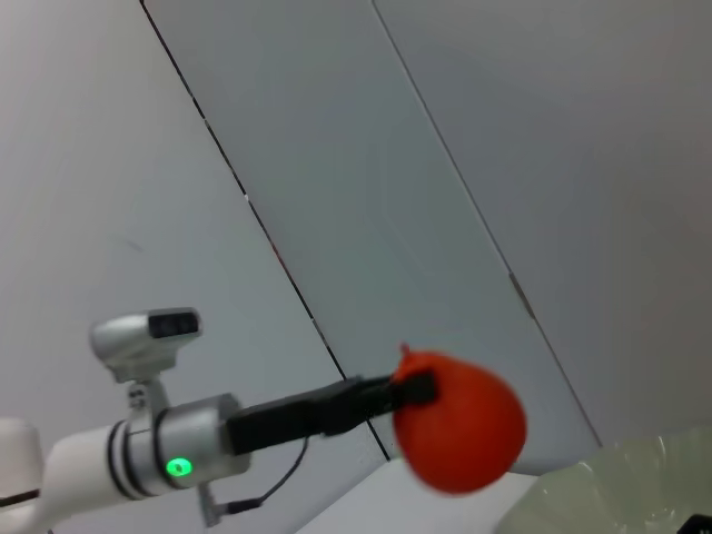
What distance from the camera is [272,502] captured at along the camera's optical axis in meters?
0.86

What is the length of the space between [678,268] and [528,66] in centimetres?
17.7

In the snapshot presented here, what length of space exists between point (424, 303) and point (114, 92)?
45.7 centimetres

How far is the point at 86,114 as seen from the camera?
0.80 m

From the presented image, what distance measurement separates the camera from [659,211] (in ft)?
1.51

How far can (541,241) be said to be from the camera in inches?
22.00

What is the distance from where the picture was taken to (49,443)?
2.417 ft

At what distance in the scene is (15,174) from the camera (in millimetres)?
752

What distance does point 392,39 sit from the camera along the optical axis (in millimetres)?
585

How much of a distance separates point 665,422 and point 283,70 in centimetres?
50.1

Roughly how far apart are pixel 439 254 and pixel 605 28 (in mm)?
285

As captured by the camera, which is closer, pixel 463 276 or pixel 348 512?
pixel 463 276

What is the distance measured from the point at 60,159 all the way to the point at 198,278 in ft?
0.68

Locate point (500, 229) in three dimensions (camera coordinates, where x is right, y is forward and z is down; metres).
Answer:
(0.119, 0.589, -0.034)

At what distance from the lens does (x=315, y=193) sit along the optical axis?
0.78 metres

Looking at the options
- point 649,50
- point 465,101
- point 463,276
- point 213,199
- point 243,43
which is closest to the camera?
point 649,50

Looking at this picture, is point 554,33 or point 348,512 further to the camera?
point 348,512

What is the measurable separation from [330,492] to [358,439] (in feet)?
0.26

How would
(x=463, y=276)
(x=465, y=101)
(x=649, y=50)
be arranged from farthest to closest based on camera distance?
(x=463, y=276), (x=465, y=101), (x=649, y=50)

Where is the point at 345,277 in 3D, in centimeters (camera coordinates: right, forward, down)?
(-2.2, 82.0, 1.1)

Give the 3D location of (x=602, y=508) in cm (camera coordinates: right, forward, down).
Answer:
(18.9, 53.9, 19.1)

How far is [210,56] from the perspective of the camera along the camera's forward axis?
81.7 centimetres

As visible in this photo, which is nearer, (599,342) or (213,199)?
(599,342)
